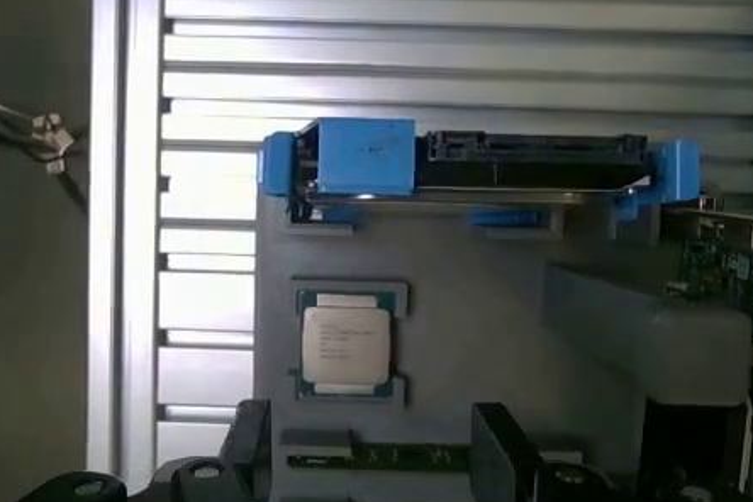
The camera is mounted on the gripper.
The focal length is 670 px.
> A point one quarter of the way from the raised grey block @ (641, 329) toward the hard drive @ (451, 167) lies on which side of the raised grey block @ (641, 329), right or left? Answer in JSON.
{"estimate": "left"}
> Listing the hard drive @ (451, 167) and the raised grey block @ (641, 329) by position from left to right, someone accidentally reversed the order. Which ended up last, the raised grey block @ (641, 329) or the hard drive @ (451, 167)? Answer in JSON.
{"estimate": "the hard drive"}
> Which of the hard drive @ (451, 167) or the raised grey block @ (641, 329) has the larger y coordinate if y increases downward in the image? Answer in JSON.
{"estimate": "the raised grey block"}
